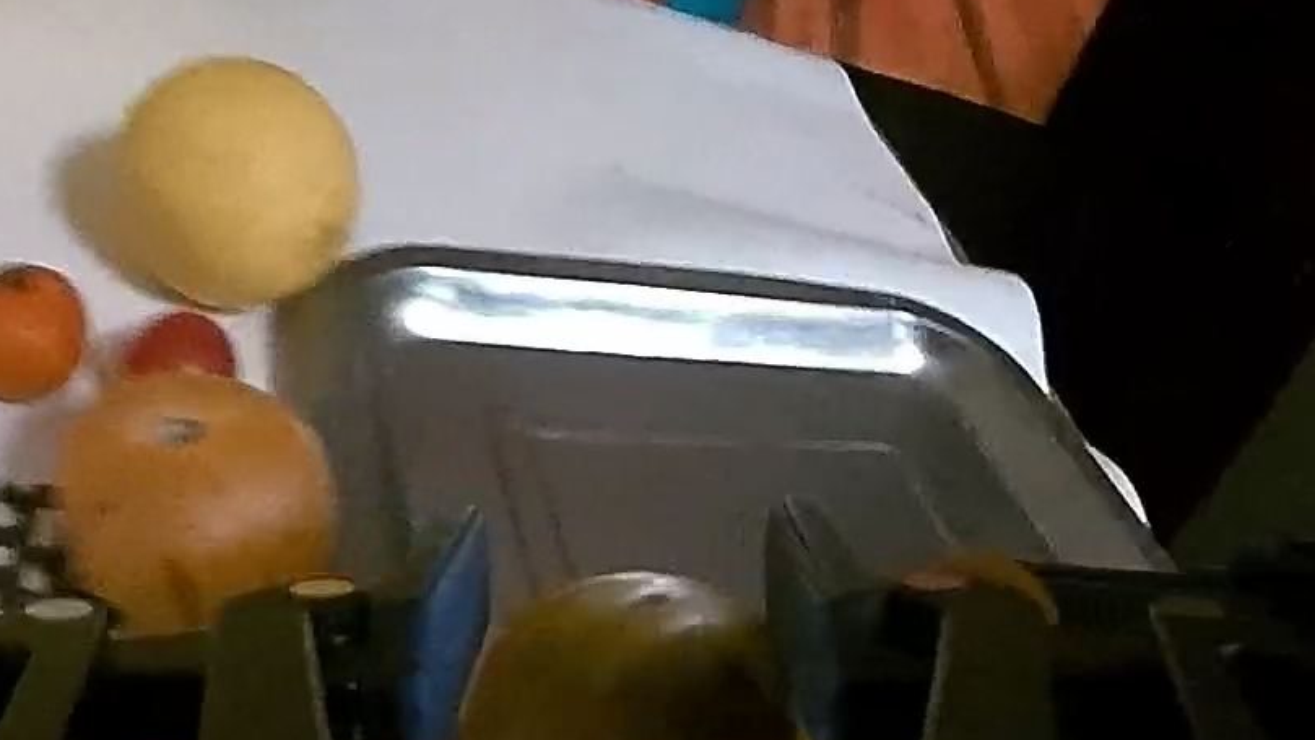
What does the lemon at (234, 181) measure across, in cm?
5.2 centimeters
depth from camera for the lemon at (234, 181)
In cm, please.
24.6 centimeters
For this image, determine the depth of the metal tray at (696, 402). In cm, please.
29.9 centimeters
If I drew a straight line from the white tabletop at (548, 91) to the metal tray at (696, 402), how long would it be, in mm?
176 millimeters
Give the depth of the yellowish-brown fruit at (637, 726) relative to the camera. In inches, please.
5.1 inches
